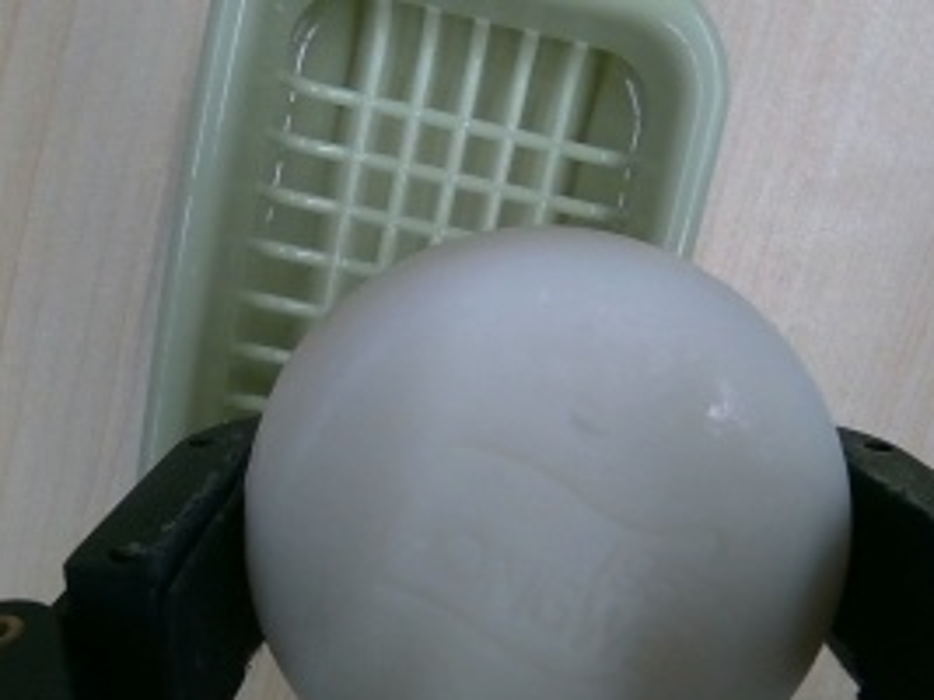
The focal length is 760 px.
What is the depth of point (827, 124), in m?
0.15
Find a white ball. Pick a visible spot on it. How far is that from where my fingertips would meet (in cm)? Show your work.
Where the fingertips would meet: pixel (526, 470), depth ≈ 11.4 cm
White ball: pixel (547, 484), depth ≈ 7.1 cm
Forward = object depth - fingertip depth = 7.1 - 11.4 = -4.3 cm
Right of the fingertips ≈ -0.2 cm
Down from the fingertips ≈ -0.1 cm
Straight-line distance = √(forward² + right² + down²) = √((-4.3)² + (-0.2)² + (-0.1)²) = 4.3 cm
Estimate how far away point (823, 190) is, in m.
0.15
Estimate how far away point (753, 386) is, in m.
0.07
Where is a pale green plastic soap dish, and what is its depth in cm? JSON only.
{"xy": [414, 124], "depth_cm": 13.5}
